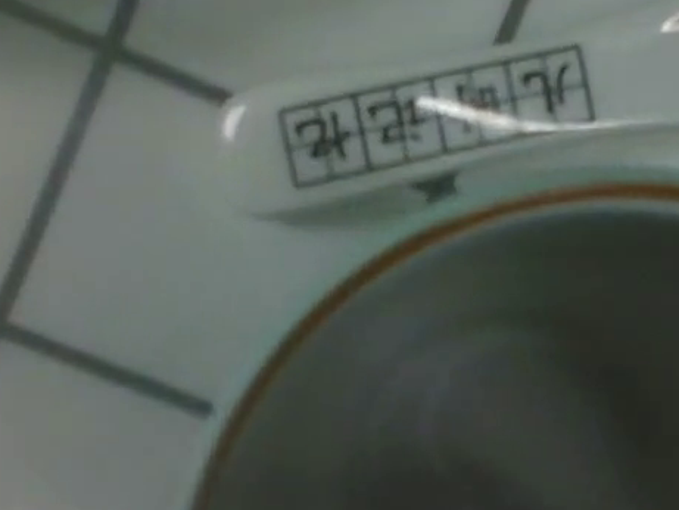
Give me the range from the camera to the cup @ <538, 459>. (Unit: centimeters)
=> About 17.8 cm.
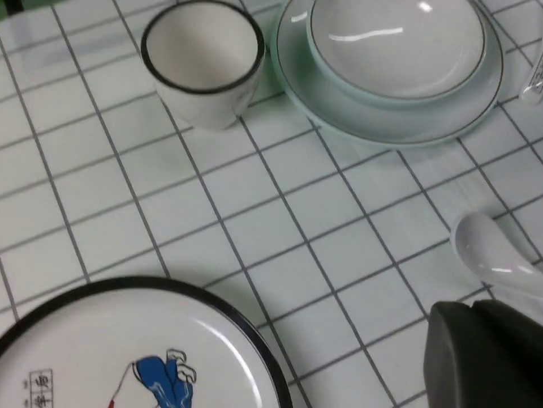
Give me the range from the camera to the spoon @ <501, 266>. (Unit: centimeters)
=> About 34.5 cm.
